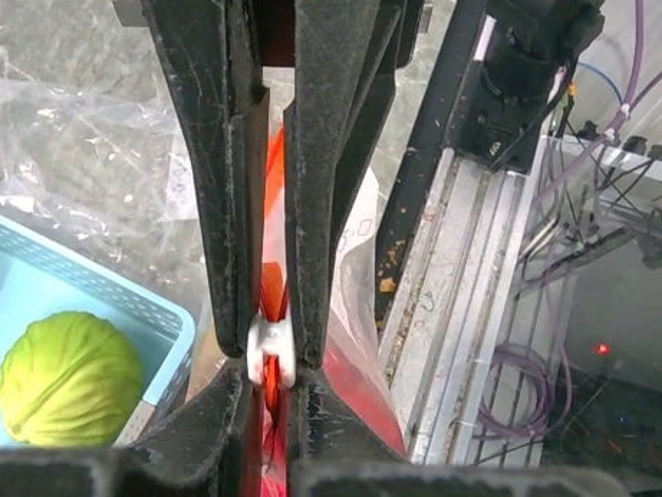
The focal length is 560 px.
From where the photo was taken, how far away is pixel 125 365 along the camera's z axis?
1.245 ft

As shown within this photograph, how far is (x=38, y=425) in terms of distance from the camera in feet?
1.14

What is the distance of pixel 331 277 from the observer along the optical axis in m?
0.11

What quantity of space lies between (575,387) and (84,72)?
31.78 inches

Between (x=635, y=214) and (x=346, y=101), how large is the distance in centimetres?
111.9

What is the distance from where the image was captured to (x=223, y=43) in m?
0.09

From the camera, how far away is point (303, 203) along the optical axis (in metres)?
0.10

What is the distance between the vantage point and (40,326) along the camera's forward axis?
37.6 cm

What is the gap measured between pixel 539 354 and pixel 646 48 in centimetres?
50.8

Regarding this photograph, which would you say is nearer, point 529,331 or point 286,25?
point 286,25

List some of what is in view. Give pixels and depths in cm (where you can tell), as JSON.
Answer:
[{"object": "white slider", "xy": [274, 349], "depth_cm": 10.7}, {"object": "strip", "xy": [273, 194]}]

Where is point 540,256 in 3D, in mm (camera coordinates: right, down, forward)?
(400, 16, 1093)

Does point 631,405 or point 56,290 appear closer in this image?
point 56,290

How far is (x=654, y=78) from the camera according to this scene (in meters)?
0.82

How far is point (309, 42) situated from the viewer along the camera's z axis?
0.294 feet

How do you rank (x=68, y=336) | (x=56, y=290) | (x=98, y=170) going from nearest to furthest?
(x=68, y=336), (x=56, y=290), (x=98, y=170)

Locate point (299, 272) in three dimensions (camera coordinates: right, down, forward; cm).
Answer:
(-0.6, 0.4, 10.1)

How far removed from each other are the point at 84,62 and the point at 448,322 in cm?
44.1
